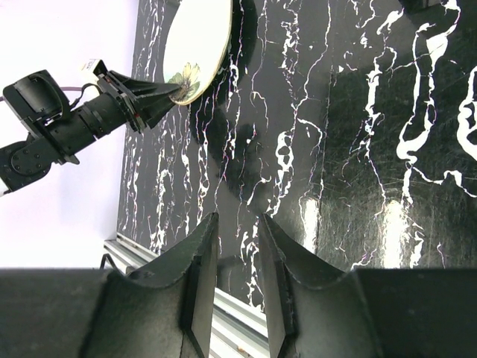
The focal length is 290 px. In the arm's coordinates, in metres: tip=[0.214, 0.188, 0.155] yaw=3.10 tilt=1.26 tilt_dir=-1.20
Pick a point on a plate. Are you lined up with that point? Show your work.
Plate: at (201, 27)
Going straight down, the gripper lands at: (375, 225)
Offset right in the picture: about -0.239 m
Offset up in the picture: about 0.319 m
Picture right, in the arm's axes = (cos(yaw), sin(yaw)) = (cos(3.10), sin(3.10)) = (-0.999, 0.042)
Picture up, in the arm's axes = (-sin(yaw), cos(yaw)) = (-0.042, -0.999)
Move = offset right * picture right + offset up * picture up = -0.239 * (-0.999, 0.042) + 0.319 * (-0.042, -0.999) = (0.225, -0.329) m
Target = tip + move = (0.214, 0.188) + (0.225, -0.329) = (0.439, -0.141) m
Distance to move = sqrt(0.225^2 + (-0.329)^2) = 0.399 m
Lined up (within 0.02 m)? 0.399 >= 0.02, so no
